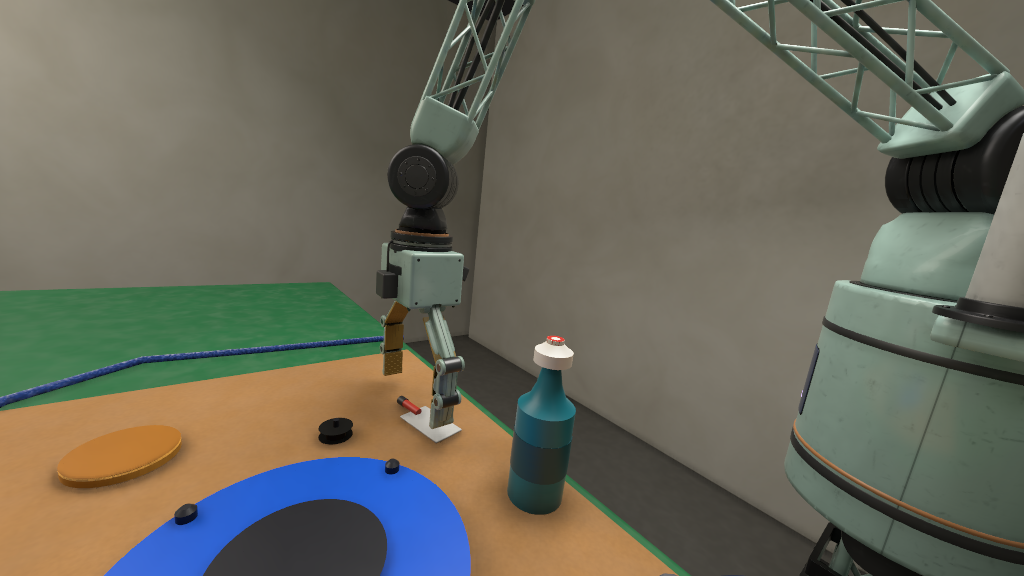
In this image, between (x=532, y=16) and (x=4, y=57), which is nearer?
(x=4, y=57)

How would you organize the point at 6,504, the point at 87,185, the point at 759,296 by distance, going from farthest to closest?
the point at 87,185, the point at 759,296, the point at 6,504

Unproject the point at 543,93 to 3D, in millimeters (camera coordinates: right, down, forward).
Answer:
(198, -1220, 2328)

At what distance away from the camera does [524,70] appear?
8.055 ft

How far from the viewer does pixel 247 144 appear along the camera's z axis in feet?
6.514

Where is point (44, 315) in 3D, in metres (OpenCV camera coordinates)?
(-1.044, 0.061, 0.828)

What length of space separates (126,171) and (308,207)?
2.506 ft

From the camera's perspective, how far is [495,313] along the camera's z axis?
281.3 cm

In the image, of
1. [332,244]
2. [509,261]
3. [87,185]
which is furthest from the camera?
[509,261]

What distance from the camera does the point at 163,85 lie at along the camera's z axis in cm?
174.6

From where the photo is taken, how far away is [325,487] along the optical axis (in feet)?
1.297

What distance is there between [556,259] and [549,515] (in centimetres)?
193.7

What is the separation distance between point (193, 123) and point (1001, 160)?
2.654 m

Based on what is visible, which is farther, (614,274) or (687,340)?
(614,274)

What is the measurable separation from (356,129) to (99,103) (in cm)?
109.5

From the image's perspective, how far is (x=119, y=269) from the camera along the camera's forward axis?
1788 millimetres

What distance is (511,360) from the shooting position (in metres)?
2.684

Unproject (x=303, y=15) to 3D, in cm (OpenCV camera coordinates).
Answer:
(-113.1, -147.9, 201.4)

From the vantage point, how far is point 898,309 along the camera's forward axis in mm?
478

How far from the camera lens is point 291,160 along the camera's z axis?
83.61 inches

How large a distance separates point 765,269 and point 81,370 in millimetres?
1899

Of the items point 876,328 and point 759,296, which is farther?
point 759,296

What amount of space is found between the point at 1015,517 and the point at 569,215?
6.306ft
